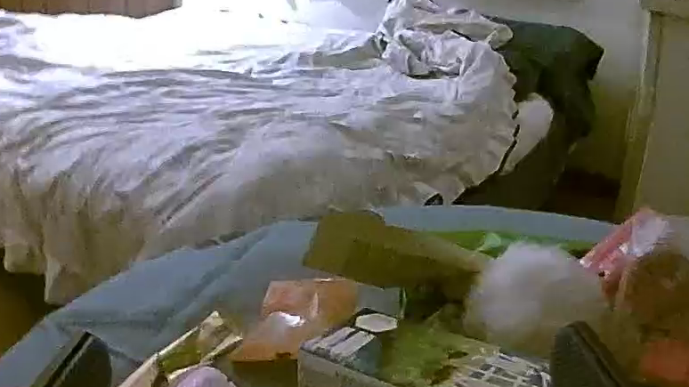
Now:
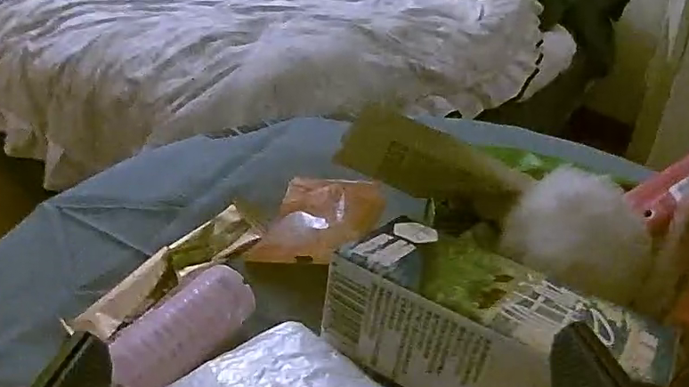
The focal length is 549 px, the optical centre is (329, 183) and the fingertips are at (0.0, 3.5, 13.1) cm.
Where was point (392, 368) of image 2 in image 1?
out of view
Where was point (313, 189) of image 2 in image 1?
[290, 291]
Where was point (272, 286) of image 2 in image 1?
[257, 382]
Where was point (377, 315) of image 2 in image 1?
out of view
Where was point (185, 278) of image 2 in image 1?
[175, 380]
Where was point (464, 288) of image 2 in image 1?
[418, 368]
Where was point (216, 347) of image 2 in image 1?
out of view
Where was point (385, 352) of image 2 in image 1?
out of view
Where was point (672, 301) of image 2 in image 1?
[639, 350]
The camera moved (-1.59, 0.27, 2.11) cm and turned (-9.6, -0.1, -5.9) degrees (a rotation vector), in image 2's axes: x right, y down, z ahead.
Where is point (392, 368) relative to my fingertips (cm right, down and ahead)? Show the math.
In image 1: out of view, so can't triangulate
Estimated depth ≈ 16.9 cm
Right of the camera ≈ 2.0 cm
Down from the camera ≈ 6.0 cm
Offset = (right, down, depth) − fingertips = (2.0, 6.0, 16.9) − (0.0, 3.5, 13.1) = (2.0, 2.5, 3.8) cm
Between the fingers? no
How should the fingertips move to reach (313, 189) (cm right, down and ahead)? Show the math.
In image 1: (290, 291)
Lens distortion: small
Corrected for the turn = (290, 291) rotated by (9.6, 0.1, 5.9) degrees = (286, 193)
Shift in x = 286 − 313 = -27 px
Pixels from centre = 286 − 329 = -43 px
Depth = (focal length × move right − pixels from centre × move ahead) / shift = (549 × (-1.59) − (-43) × 2.11) / (-27) = (-872.91 − (-90.73)) / (-27) = -782.18 / (-27) = 29.0 cm
Right of the camera = (x − centre x) × depth / focal length = (313 − 329) × 29.0 / 549 = -0.8 cm
Down from the camera = (y − centre y) × depth / focal length = (189 − 183) × 29.0 / 549 = 0.3 cm
Offset = (right, down, depth) − fingertips = (-0.8, 0.3, 29.0) − (0.0, 3.5, 13.1) = (-0.8, -3.2, 15.9) cm
Between the fingers? no
